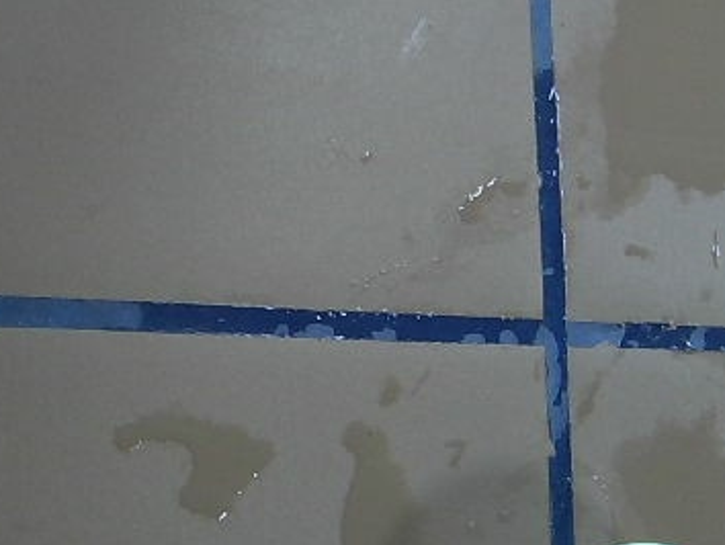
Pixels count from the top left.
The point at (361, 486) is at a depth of 333 millimeters.
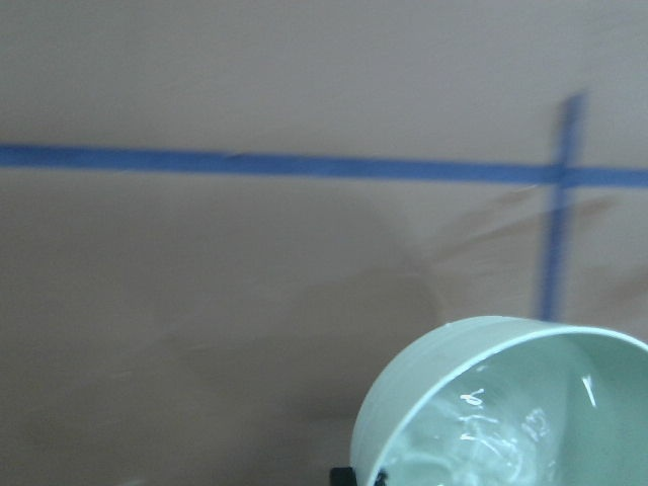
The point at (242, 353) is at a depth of 221 millimeters.
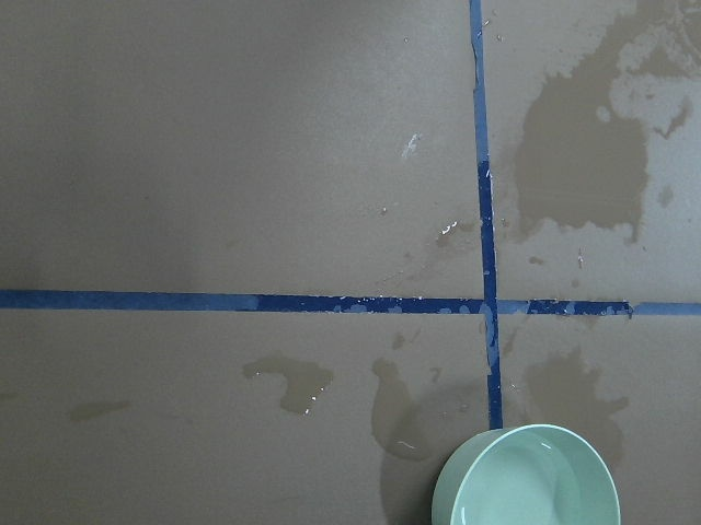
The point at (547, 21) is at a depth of 400 millimeters.
